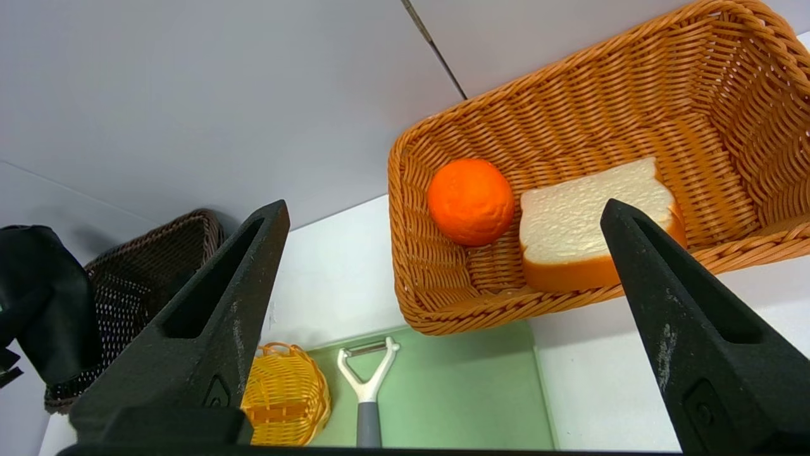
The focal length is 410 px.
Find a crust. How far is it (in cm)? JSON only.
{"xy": [586, 274], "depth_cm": 24.9}
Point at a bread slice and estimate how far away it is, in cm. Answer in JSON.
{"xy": [564, 246], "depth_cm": 26.8}
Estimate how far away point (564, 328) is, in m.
0.350
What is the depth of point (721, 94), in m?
0.317
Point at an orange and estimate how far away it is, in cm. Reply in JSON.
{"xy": [471, 200], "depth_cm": 33.4}
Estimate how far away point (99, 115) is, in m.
0.356
